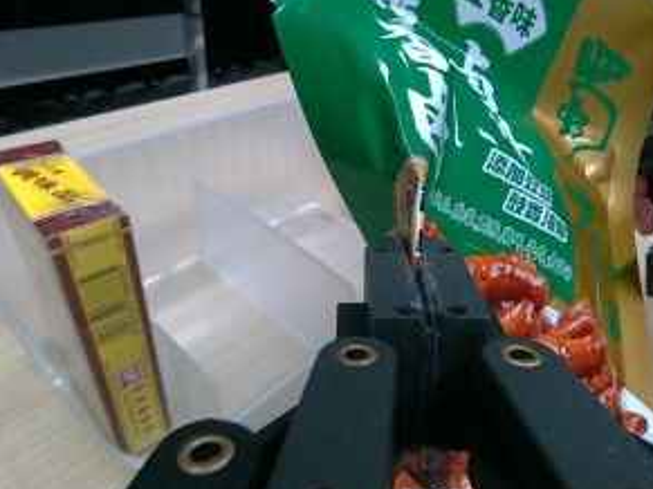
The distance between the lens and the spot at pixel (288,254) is 0.253 m.
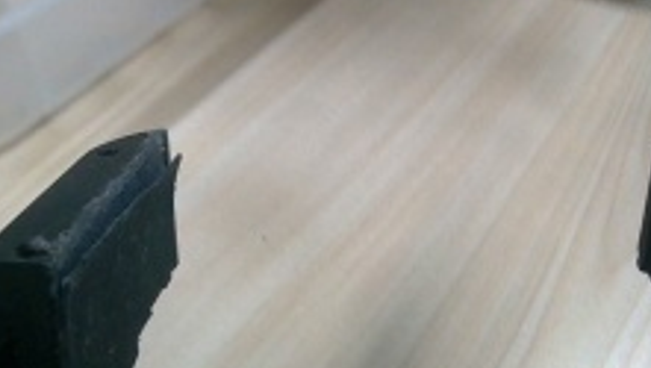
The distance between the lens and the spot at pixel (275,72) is 0.224 m.
